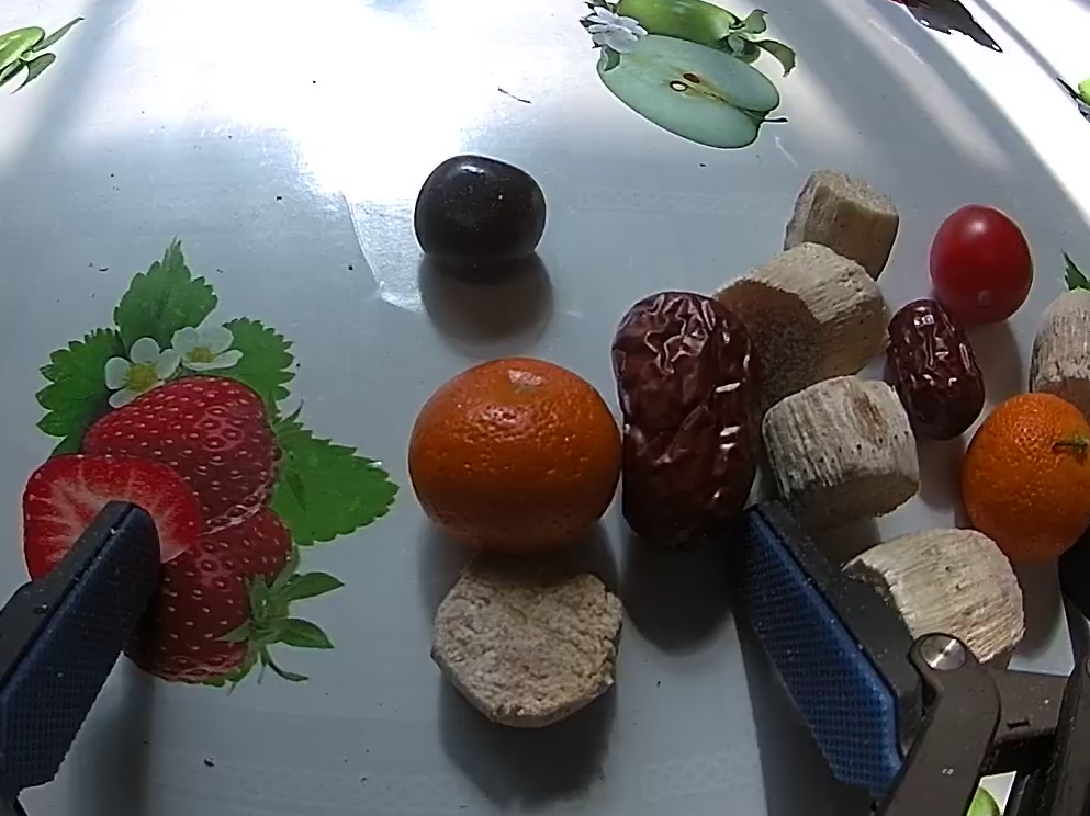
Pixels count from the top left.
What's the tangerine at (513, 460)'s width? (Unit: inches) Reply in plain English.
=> The true width of the tangerine at (513, 460) is 1.2 in.
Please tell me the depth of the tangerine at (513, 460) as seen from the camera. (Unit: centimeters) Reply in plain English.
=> In camera coordinates, the tangerine at (513, 460) has a depth of 9.2 cm.
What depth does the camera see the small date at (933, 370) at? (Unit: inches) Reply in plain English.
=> From the lens, the small date at (933, 370) is about 4.4 in away.
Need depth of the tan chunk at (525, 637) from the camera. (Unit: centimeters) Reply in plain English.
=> The tan chunk at (525, 637) lies at roughly 8.7 cm from the camera.
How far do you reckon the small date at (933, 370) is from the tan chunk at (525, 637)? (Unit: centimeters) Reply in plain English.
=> A straight line from the small date at (933, 370) to the tan chunk at (525, 637) would be 9.8 cm long.
